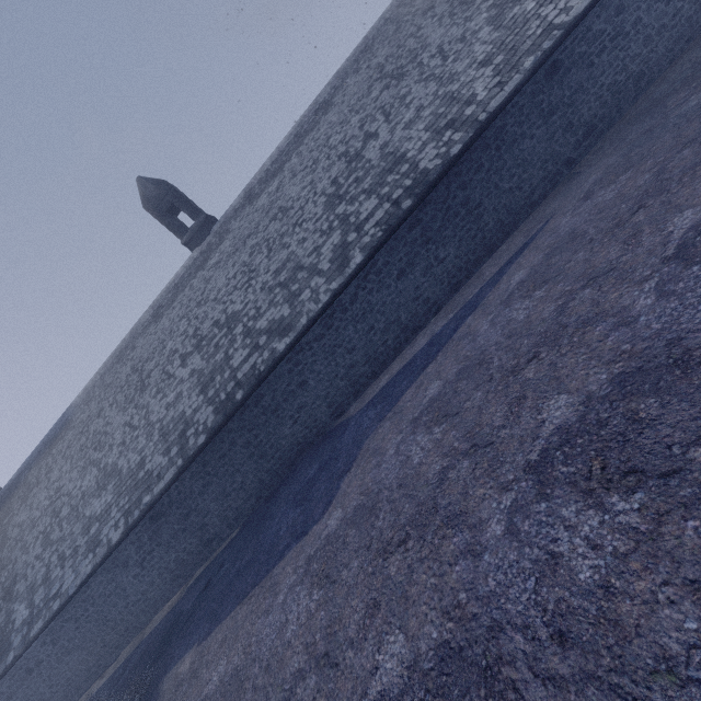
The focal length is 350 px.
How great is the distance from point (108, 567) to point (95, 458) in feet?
14.6

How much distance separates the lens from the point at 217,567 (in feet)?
36.0

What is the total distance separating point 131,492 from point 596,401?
14.5 m

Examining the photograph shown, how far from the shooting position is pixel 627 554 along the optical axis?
106 inches

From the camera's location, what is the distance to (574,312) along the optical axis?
539 cm

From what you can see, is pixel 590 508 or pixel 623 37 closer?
pixel 590 508

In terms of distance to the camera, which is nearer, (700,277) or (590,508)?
(590,508)

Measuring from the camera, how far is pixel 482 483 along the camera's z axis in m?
4.41

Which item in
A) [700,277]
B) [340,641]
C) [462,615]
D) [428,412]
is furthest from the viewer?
[428,412]

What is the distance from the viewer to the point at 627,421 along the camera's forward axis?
345 cm

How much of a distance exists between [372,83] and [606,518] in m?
16.2

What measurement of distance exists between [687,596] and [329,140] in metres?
15.8

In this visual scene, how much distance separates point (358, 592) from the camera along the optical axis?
485 centimetres

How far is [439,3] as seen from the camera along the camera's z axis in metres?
13.2

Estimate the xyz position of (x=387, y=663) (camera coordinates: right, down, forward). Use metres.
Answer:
(0.39, 3.30, 3.70)

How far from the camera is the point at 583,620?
2.61 m

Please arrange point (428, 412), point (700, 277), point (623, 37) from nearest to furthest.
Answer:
point (700, 277), point (428, 412), point (623, 37)

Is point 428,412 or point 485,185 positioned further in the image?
point 485,185

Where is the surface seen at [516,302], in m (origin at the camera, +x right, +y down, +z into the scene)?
(3.42, -0.98, 7.22)

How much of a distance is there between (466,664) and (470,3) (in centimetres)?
1758

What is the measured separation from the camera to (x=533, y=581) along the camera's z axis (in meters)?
3.09

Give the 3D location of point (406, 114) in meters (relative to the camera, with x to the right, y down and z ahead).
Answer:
(1.91, -8.00, 11.88)

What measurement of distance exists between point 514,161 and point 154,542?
17.2 meters
